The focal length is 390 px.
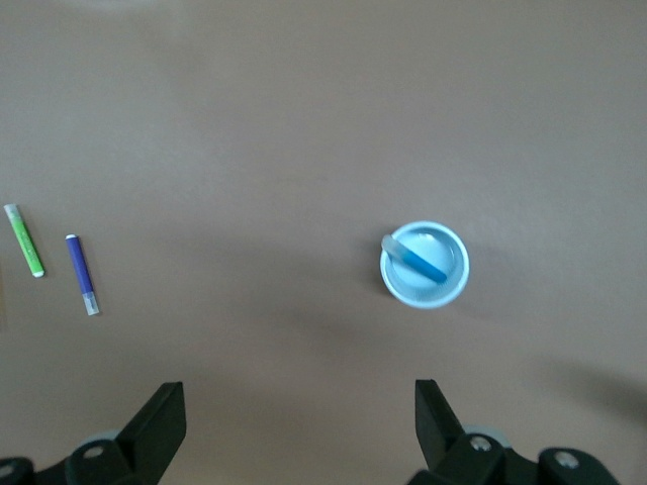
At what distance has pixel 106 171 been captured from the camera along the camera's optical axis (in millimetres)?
611

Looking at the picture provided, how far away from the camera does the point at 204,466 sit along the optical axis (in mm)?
579

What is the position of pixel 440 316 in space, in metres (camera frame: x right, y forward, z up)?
(0.145, 0.497, -0.093)

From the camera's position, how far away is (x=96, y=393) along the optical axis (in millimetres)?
622

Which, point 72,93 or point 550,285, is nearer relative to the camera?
point 550,285

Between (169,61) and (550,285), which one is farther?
(169,61)

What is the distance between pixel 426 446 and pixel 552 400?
1.411 ft

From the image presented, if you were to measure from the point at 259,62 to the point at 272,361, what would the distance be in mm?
422

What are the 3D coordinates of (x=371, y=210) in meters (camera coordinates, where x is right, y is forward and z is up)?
(0.060, 0.515, 0.044)

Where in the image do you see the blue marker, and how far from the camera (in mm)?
[417, 260], 435 mm

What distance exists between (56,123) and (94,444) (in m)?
0.697

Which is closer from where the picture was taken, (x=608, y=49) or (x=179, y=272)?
(x=608, y=49)

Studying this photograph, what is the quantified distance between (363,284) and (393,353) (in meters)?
0.098

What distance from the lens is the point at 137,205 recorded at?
0.598 metres

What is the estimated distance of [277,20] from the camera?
0.541 metres

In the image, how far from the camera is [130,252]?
23.71 inches

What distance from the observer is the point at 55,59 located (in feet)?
2.069

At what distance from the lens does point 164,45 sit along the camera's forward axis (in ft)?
1.915
